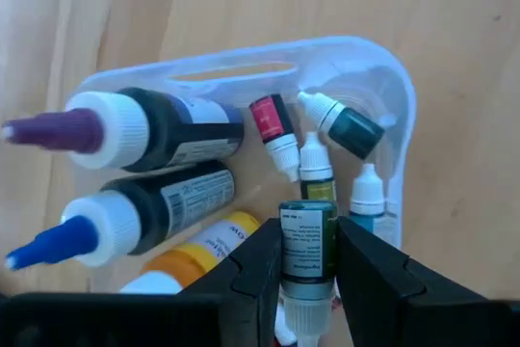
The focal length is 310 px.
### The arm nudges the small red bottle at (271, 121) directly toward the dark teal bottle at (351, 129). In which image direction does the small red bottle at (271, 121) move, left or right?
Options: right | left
right

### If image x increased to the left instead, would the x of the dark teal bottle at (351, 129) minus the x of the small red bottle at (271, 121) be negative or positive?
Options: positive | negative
negative

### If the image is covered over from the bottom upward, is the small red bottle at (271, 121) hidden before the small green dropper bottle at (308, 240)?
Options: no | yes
no

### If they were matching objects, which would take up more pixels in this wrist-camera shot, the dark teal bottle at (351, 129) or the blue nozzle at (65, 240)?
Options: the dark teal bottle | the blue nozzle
the blue nozzle

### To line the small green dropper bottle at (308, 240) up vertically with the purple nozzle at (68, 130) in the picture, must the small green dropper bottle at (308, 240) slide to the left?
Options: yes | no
yes

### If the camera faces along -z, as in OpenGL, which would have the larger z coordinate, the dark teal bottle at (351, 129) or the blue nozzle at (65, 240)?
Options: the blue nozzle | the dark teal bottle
the blue nozzle

